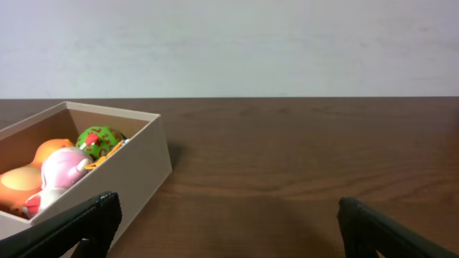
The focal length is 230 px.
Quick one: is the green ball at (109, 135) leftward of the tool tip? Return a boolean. true
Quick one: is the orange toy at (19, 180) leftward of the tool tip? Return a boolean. true
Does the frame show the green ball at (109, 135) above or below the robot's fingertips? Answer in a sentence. The green ball at (109, 135) appears above the robot's fingertips in the frame.
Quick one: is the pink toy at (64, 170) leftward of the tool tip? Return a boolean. true
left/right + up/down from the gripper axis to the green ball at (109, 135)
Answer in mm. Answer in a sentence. The alignment correction needed for the green ball at (109, 135) in the gripper's frame is 172 mm left and 77 mm down.
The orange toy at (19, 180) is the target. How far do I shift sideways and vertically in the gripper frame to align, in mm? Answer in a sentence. The sideways and vertical offset from the gripper's axis to the orange toy at (19, 180) is 248 mm left and 100 mm down.
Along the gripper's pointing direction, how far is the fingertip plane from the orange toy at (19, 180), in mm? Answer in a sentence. The approach depth from the fingertips to the orange toy at (19, 180) is about 150 mm.
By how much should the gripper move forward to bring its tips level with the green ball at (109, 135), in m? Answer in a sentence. The axial distance from the jaws to the green ball at (109, 135) is 0.226 m.
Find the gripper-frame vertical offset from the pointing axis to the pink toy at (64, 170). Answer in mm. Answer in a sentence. The up/down move of the end effector in its own frame that lines it up with the pink toy at (64, 170) is 85 mm down.
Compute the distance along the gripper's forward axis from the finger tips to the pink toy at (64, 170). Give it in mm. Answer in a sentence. The forward distance from the fingertips along the tool axis to the pink toy at (64, 170) is 149 mm.
